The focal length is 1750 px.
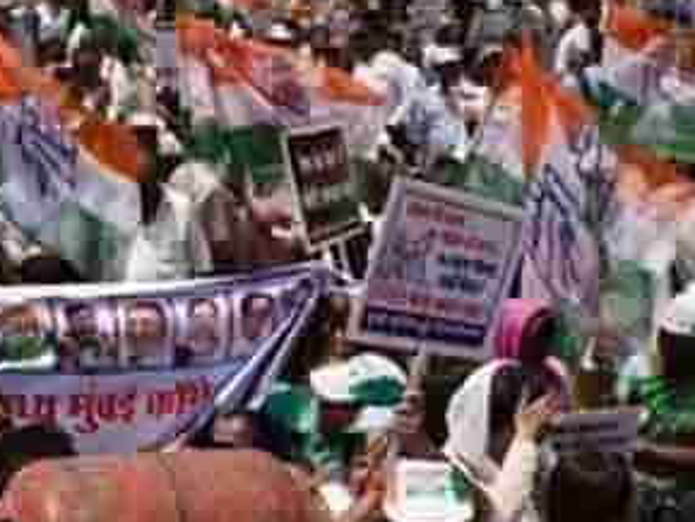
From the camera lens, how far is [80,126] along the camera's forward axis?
20.1 feet

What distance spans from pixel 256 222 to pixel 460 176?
82 centimetres

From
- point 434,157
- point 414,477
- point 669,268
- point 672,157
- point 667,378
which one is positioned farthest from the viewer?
point 434,157

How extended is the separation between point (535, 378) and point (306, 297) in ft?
3.90

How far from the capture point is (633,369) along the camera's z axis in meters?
4.91

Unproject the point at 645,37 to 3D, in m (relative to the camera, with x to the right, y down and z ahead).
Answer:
(1.25, -0.94, 7.39)

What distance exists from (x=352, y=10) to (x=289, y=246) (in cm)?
753

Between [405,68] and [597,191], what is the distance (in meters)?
4.13

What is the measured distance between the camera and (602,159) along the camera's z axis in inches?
234

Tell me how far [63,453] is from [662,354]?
170cm

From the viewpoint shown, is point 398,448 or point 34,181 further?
point 34,181

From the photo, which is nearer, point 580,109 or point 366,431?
point 366,431

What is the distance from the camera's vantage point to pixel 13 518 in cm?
246

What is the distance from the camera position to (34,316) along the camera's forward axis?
489 centimetres

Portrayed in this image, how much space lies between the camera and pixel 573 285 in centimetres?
535

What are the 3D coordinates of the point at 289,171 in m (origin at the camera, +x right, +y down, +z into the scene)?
(-0.20, -0.30, 5.98)

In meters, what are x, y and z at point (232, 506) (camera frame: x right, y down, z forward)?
(-0.16, 0.34, 2.47)

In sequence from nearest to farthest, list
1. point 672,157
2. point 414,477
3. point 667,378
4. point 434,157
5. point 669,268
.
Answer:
point 414,477 < point 667,378 < point 669,268 < point 672,157 < point 434,157

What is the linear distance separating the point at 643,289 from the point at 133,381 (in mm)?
1708

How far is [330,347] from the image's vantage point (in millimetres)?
5313

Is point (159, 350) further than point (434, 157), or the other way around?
point (434, 157)

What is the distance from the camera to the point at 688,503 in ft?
15.0

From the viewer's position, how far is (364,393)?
4.35 m
